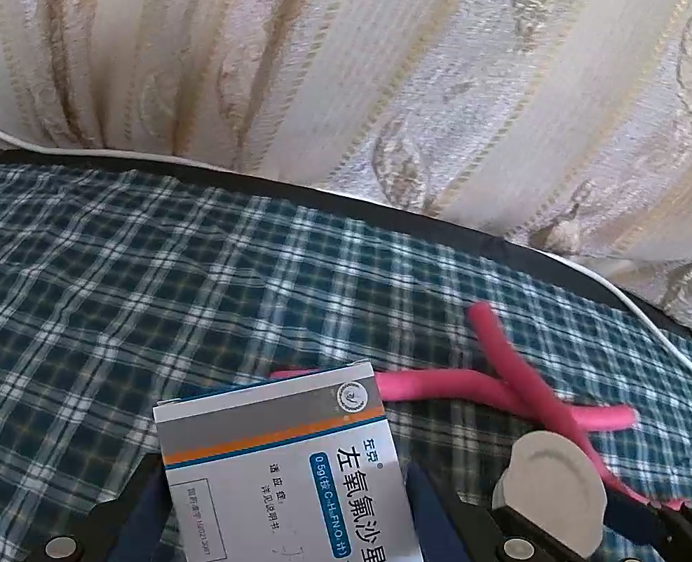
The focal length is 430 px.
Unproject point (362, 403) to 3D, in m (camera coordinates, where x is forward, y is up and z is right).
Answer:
(0.115, -0.033, 0.005)

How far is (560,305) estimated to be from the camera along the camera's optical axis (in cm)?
33.8

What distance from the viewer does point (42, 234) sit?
0.245 m

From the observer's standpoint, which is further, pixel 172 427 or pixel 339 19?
pixel 339 19

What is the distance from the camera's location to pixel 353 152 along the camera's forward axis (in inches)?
13.58

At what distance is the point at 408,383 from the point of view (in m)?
0.213

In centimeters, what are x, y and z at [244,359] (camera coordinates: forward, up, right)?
(21.2, -3.9, -5.2)

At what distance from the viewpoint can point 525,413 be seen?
0.223m

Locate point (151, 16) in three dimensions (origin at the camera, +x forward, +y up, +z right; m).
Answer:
(0.249, 0.200, -0.130)

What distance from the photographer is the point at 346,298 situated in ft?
0.884

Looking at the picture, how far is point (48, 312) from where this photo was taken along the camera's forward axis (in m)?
0.199

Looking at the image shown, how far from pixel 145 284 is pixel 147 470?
0.166 meters

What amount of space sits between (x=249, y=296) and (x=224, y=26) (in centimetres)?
21.9

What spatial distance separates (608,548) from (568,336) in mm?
171

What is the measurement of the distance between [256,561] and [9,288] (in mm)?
225

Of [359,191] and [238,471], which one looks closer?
[238,471]

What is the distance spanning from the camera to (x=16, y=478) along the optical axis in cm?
12.8

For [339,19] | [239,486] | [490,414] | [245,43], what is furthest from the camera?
[245,43]

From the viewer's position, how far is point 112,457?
152 mm

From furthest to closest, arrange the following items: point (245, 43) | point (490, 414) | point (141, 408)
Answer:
point (245, 43)
point (490, 414)
point (141, 408)

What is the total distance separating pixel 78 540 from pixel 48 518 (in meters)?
0.098

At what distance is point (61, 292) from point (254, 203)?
16.4 cm

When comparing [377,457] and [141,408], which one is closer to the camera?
[377,457]
